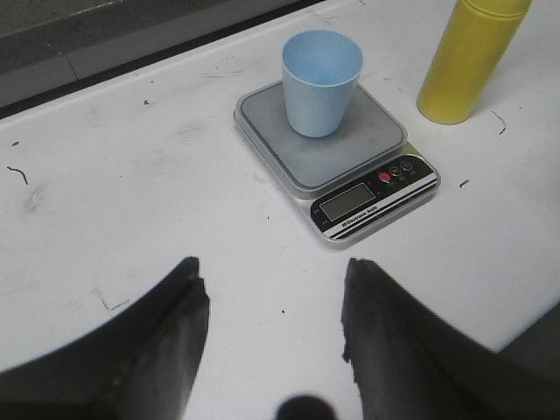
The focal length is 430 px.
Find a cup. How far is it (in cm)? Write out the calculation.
Position in the image: (321, 60)
Edge pixels: (322, 30), (322, 136)
Span in the image = 136 - 30 = 106 px
Real span ≈ 9.9 cm
Depth = focal length · real span / span in the image = 430 · 9.9 / 106 = 40.2 cm
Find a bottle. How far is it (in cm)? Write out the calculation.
Position in the image: (481, 28)
Edge pixels: (442, 38), (495, 68)
Span in the image = √((495 - 442)² + (68 - 38)²) = 61 px
Real span ≈ 6.1 cm
Depth = focal length · real span / span in the image = 430 · 6.1 / 61 = 43.0 cm
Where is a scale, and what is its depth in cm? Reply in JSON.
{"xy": [353, 179], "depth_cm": 43.4}
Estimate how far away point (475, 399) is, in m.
0.062
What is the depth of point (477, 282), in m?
0.399
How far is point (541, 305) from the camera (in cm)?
38.7
